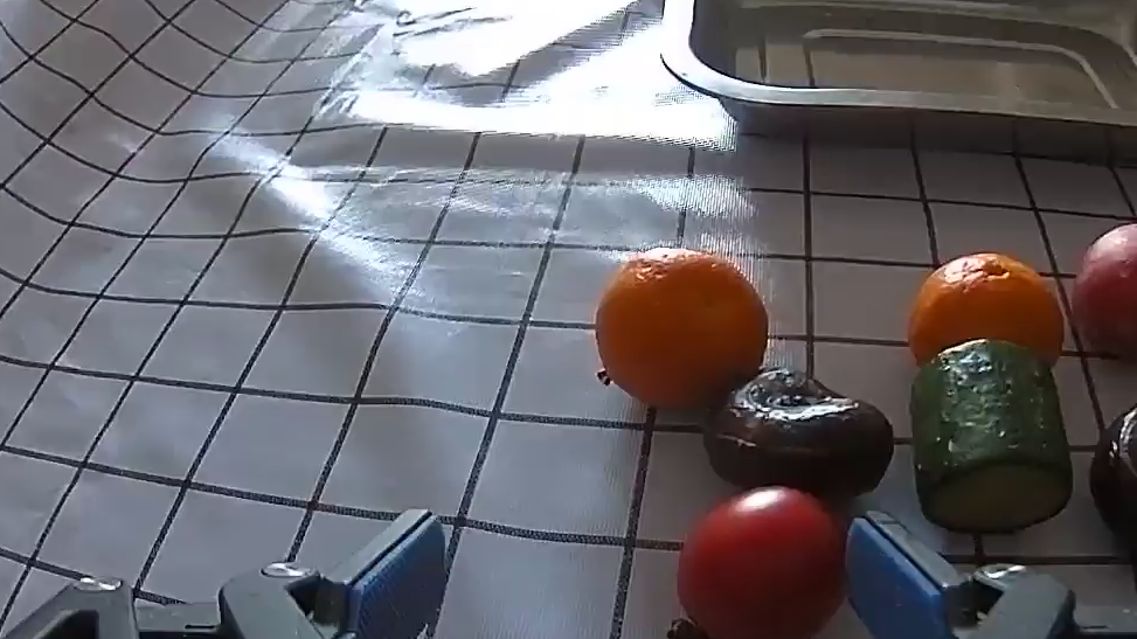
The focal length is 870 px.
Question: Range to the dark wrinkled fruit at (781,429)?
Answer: Approximately 18.5 centimetres.

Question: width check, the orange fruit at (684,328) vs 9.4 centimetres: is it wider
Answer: No.

